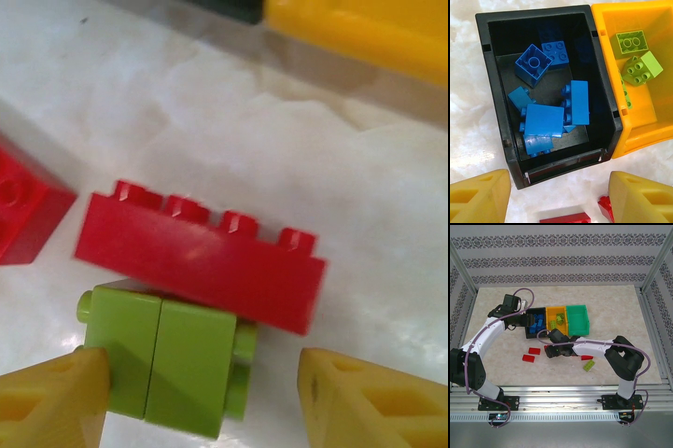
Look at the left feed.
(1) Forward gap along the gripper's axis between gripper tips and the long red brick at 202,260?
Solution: 1.1 cm.
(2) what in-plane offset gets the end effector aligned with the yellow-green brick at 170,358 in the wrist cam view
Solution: Left 0.9 cm; up 0.4 cm.
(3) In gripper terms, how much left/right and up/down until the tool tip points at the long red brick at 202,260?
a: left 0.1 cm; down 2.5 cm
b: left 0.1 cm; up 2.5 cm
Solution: b
